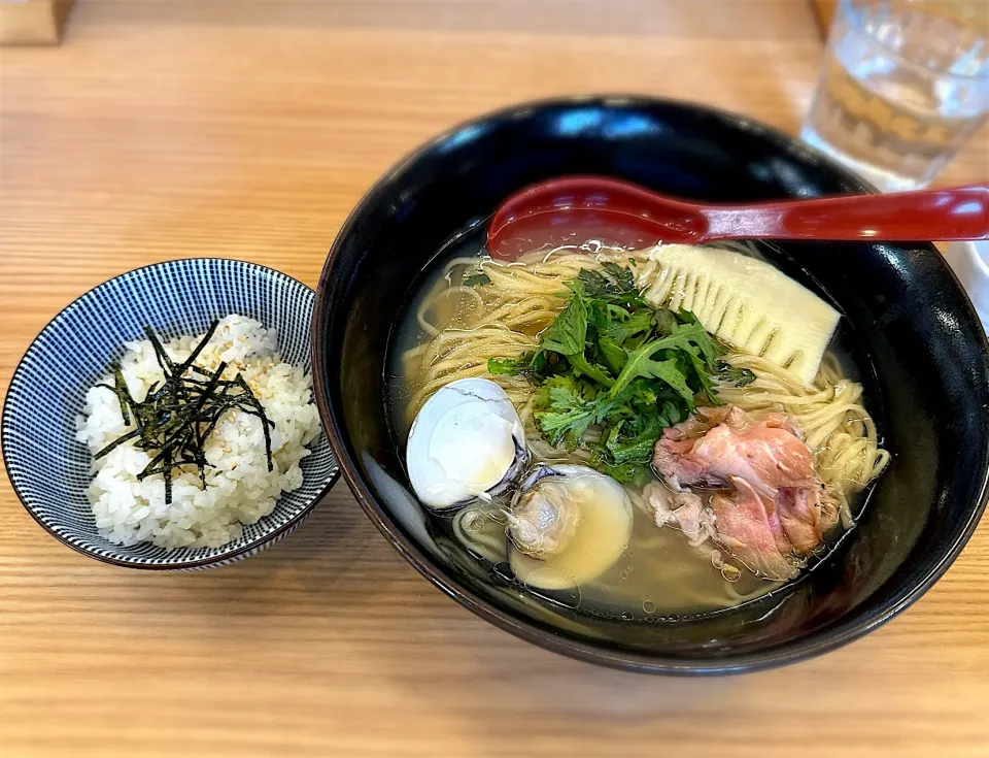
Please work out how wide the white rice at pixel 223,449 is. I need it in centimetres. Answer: 8.7
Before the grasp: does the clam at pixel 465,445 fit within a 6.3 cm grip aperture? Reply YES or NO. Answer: YES.
